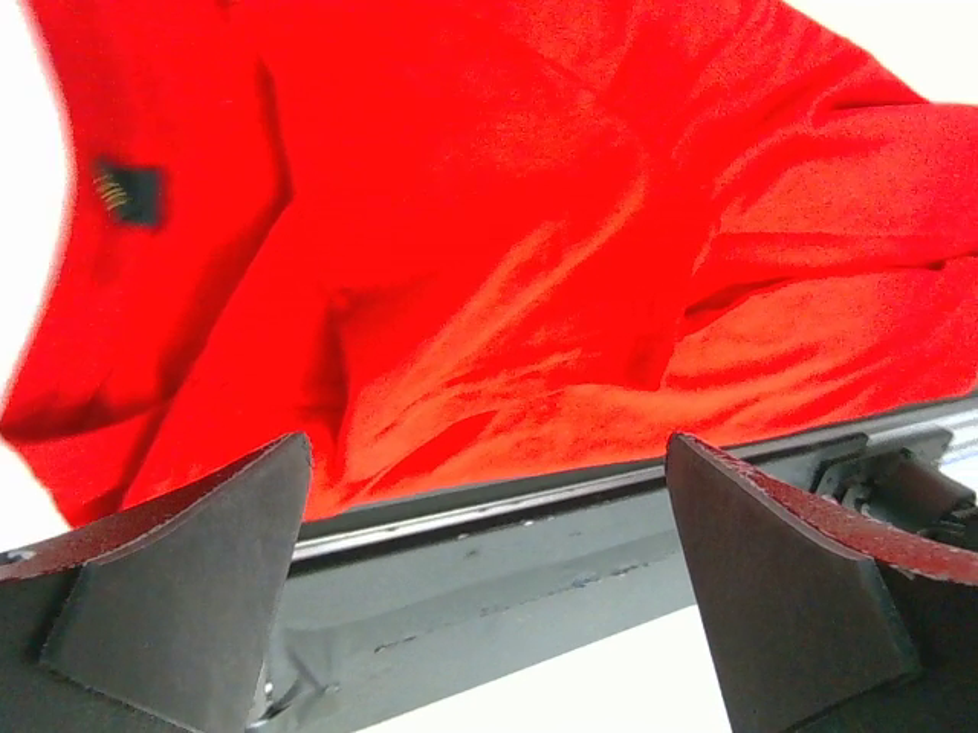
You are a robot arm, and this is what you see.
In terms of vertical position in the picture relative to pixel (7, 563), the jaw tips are further up.
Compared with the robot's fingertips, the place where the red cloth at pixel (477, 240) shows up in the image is higher.
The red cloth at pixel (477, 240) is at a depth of 0.227 m.
